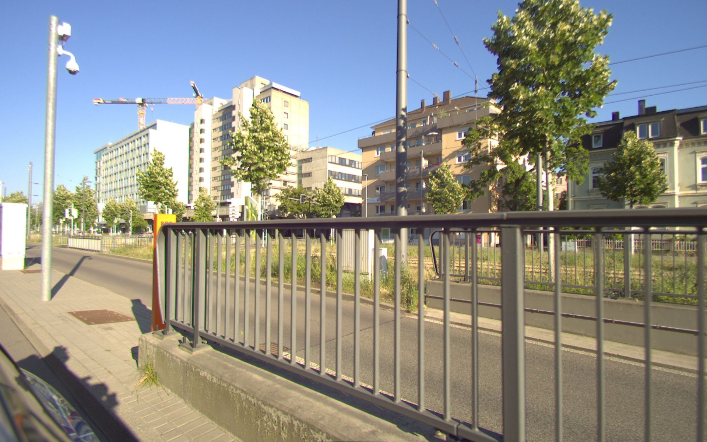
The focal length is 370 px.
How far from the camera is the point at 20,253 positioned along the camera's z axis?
12.4m

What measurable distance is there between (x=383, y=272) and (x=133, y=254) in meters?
14.9

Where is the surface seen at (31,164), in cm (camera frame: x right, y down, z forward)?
(-4040, -683, 4694)

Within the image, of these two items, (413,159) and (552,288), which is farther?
(413,159)

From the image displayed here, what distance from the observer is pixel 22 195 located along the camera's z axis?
59.2m

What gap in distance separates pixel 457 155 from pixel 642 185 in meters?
26.8

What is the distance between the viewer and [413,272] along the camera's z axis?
9.37 meters

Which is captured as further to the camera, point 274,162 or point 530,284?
point 274,162

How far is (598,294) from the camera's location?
669cm

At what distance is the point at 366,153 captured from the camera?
54.5 m

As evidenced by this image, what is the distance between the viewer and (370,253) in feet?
29.7

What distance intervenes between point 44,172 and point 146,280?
15.5 feet

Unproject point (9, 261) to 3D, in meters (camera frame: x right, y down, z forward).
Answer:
(-11.20, 1.33, 12.16)

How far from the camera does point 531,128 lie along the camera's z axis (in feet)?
24.8

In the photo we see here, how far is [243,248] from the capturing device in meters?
13.5

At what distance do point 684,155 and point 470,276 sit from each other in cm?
3594

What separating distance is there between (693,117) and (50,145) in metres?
42.5

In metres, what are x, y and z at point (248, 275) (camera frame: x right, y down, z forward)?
(-2.97, 1.62, 10.99)

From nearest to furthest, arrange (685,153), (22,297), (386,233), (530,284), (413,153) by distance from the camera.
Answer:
(530,284) < (22,297) < (685,153) < (413,153) < (386,233)

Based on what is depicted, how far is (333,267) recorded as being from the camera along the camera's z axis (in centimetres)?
1005

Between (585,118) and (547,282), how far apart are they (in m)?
3.51

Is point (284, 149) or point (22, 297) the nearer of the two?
point (22, 297)

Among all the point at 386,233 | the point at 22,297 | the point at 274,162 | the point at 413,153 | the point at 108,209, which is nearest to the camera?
the point at 22,297
